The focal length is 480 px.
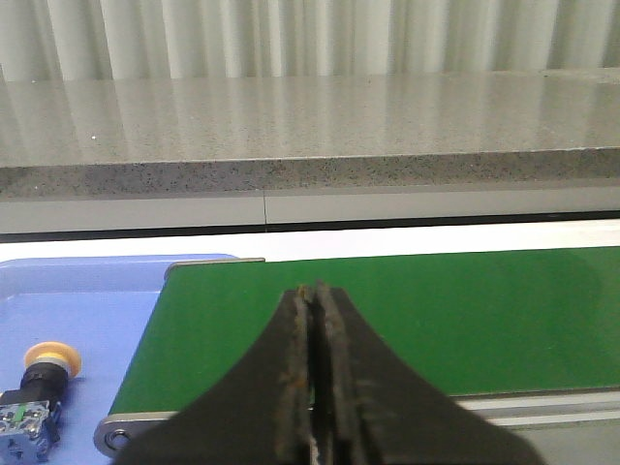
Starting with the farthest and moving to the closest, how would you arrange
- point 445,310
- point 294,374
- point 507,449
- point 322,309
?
point 445,310
point 322,309
point 294,374
point 507,449

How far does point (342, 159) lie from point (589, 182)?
279 millimetres

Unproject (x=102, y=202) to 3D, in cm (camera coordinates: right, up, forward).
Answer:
(-22.4, 1.1, 51.8)

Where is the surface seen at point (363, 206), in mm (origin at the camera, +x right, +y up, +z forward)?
(61, 7, 544)

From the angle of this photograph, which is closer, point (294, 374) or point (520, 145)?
point (294, 374)

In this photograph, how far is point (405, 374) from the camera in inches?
2.91

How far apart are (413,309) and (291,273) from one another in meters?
0.093

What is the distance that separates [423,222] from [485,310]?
251 mm

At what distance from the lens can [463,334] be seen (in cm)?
29.5

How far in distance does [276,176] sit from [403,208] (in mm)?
151

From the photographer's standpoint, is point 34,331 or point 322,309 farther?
point 34,331

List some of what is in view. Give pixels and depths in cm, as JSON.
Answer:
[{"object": "button", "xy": [40, 387], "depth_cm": 29.7}, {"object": "blue tray", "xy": [107, 299], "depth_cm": 42.7}]

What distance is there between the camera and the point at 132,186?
0.510 meters

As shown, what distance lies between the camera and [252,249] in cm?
51.0

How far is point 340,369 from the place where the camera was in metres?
0.075

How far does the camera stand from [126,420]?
0.238 m

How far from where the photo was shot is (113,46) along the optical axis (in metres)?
0.934

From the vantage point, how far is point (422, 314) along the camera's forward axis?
1.029 feet
